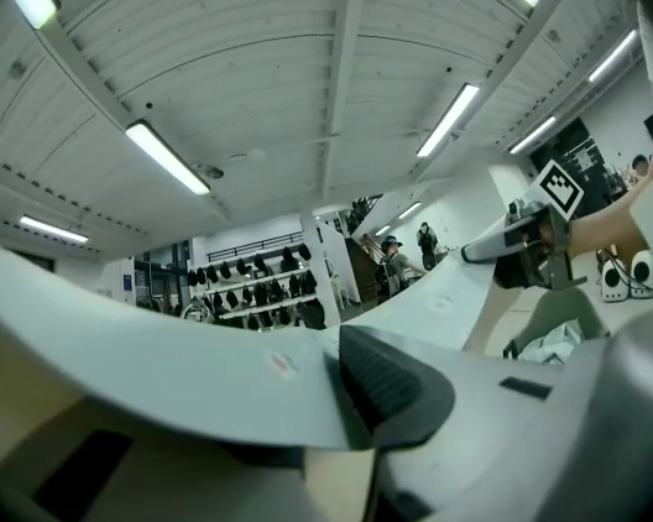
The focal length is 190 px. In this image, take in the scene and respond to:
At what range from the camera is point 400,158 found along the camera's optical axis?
9.454ft

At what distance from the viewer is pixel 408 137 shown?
231.9 cm

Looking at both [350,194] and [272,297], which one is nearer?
[272,297]

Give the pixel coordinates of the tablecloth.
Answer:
(110, 367)

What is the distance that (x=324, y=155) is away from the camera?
2.292 m

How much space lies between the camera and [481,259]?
18.4 centimetres

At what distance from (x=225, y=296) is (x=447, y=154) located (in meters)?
4.695

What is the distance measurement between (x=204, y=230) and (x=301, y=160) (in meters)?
2.391

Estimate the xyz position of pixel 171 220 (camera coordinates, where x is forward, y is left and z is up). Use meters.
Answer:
(2.830, 2.940, 0.690)

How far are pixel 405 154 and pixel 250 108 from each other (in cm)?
256.5

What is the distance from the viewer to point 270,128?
65.18 inches

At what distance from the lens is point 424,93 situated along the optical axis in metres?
1.495

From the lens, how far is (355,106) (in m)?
1.610

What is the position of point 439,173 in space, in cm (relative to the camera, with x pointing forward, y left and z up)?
(371.8, -270.5, 199.8)

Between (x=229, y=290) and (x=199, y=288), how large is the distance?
0.544 metres

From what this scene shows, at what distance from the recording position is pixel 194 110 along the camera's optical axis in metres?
1.128

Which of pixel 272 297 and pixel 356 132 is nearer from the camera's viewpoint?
pixel 356 132

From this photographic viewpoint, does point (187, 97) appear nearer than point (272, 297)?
Yes
